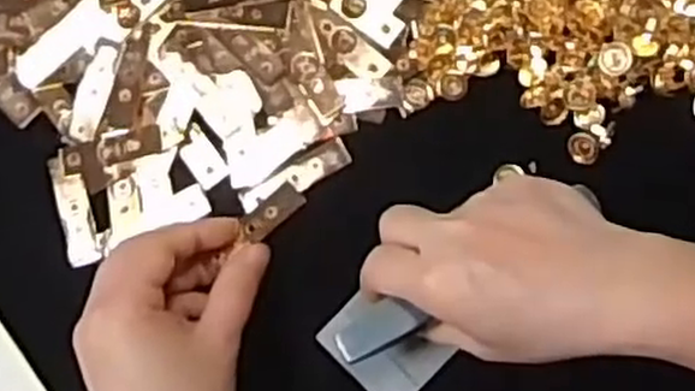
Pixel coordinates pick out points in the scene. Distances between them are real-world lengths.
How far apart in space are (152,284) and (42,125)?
137 millimetres

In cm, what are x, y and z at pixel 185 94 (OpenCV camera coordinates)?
(-8.4, -5.4, 48.8)

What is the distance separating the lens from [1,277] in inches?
19.69

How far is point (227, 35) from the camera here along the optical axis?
483mm

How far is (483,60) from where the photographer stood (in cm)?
45.6

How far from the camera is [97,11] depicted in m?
0.503

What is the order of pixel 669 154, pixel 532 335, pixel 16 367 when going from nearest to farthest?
pixel 532 335 < pixel 669 154 < pixel 16 367

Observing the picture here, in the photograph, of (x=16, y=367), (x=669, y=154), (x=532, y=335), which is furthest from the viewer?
(x=16, y=367)

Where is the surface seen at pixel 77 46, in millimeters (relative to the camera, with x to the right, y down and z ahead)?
(-143, -81, 505)

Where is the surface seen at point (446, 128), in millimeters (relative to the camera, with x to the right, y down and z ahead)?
(52, -35, 462)

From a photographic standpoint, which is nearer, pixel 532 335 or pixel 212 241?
pixel 532 335

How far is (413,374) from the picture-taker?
0.448m

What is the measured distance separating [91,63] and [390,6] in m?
0.163

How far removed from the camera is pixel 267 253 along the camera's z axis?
1.520 ft

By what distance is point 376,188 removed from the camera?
468 mm

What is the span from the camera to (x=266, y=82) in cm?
48.0

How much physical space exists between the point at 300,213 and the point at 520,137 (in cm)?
12.1

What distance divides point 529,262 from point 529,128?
0.341ft

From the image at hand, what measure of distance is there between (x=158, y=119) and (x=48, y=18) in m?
0.086

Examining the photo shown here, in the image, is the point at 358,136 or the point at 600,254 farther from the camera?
the point at 358,136

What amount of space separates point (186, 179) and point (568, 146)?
201 mm

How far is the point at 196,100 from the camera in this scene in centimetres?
48.7

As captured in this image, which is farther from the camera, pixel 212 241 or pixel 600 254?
pixel 212 241
